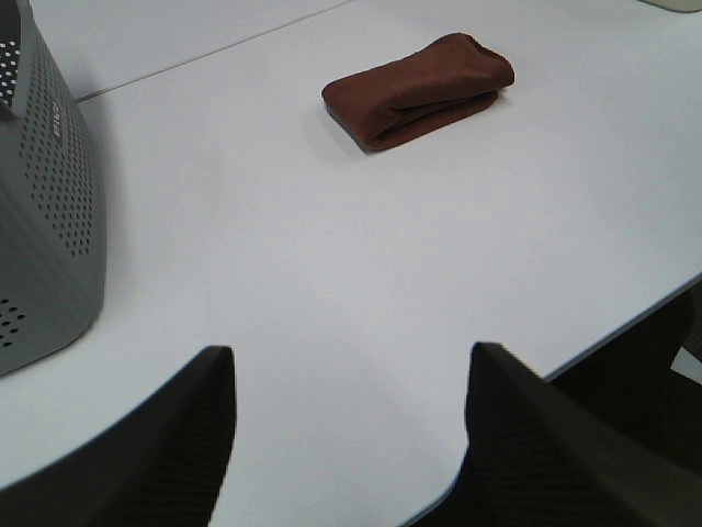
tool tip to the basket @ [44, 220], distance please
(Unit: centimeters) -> about 33.8 centimetres
